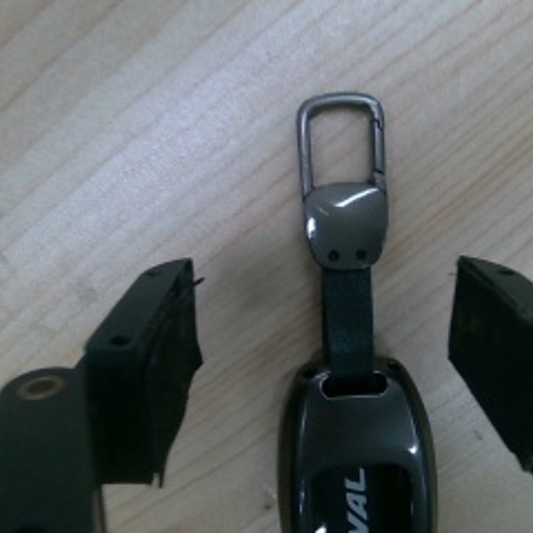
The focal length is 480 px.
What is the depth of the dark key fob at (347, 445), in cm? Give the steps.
Real size: about 3.5 cm
Opposite edges: (280, 445), (431, 445)
Size in pixels = 431 - 280 = 151 px
Distance from the camera = focal length * real size / size in pixels = 480 * 3.5 / 151 = 11.1 cm
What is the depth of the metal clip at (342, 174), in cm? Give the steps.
Real size: about 4.3 cm
Opposite edges: (338, 93), (347, 266)
Size in pixels = sqrt((347 - 338)^2 + (266 - 93)^2) = 173 px
Distance from the camera = focal length * real size / size in pixels = 480 * 4.3 / 173 = 11.9 cm
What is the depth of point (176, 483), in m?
0.14
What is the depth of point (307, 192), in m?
0.12
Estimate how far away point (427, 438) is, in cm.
11.3
